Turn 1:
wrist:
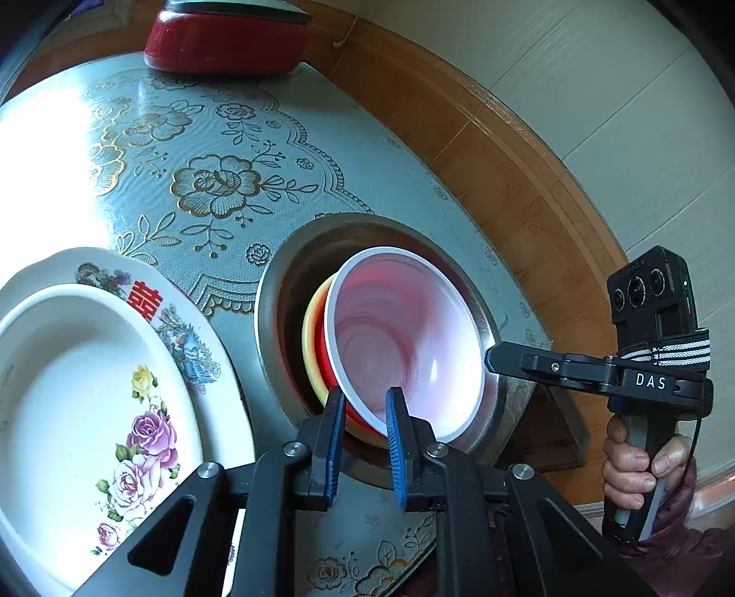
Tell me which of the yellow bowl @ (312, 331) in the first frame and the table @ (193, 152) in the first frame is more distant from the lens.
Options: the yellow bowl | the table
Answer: the table
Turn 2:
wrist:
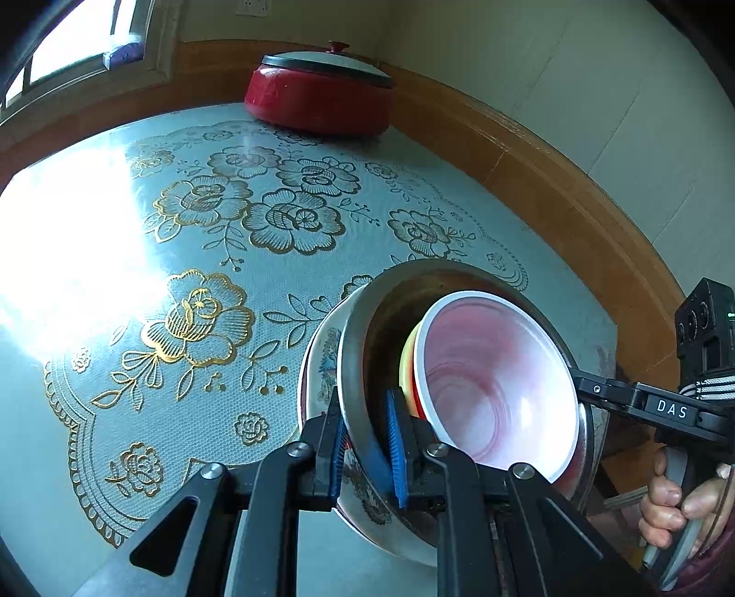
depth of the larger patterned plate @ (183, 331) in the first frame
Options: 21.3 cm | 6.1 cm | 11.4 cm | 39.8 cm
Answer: 11.4 cm
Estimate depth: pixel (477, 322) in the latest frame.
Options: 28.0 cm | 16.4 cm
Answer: 16.4 cm
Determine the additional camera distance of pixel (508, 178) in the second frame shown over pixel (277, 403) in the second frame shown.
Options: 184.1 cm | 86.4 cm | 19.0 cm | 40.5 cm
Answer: 86.4 cm
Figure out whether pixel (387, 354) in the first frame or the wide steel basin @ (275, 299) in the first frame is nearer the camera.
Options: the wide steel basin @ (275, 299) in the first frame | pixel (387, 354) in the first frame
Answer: the wide steel basin @ (275, 299) in the first frame
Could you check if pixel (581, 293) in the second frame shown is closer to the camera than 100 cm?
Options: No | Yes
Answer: Yes
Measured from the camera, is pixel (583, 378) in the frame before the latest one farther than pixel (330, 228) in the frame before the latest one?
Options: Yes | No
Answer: No
